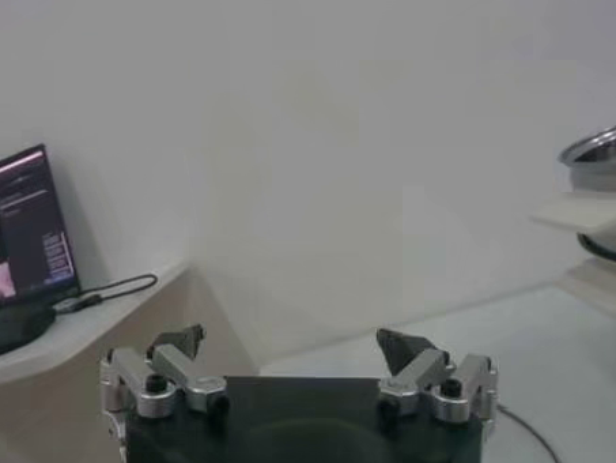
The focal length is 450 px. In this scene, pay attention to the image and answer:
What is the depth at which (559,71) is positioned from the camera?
62.4 cm

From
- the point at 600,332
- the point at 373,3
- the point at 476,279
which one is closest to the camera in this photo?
the point at 600,332

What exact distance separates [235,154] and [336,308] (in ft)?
0.940

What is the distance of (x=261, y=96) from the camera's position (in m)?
0.666

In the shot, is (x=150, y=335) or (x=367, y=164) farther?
(x=150, y=335)

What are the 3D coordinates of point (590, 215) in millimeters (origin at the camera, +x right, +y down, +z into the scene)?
(188, -11, 311)

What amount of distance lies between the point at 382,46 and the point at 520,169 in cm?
26.0

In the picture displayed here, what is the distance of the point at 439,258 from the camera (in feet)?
2.241

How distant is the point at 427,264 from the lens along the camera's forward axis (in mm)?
687

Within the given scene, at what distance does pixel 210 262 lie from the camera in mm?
719

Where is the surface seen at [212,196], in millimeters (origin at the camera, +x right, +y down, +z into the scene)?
(-152, -55, 699)

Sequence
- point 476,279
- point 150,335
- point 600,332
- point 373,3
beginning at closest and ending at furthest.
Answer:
point 600,332
point 373,3
point 476,279
point 150,335

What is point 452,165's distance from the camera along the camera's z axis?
65.9 cm

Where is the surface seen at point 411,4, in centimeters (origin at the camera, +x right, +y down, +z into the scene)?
(14.2, -31.3, 62.5)

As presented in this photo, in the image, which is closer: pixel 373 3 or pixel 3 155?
pixel 373 3

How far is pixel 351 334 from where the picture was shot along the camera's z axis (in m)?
0.716

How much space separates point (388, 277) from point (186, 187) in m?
0.344

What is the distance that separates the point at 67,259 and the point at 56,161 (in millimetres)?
166

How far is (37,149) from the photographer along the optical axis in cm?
69.6

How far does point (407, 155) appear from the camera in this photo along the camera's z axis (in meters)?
0.662

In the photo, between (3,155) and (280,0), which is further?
(3,155)

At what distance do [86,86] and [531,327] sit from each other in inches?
28.90

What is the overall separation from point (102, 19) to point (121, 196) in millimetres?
277
